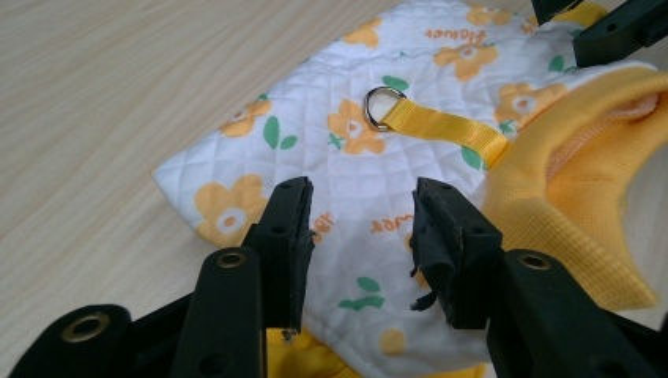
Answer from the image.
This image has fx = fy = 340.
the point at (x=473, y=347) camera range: 3.3 in
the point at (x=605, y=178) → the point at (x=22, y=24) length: 12.5 in
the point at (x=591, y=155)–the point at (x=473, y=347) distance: 2.8 in
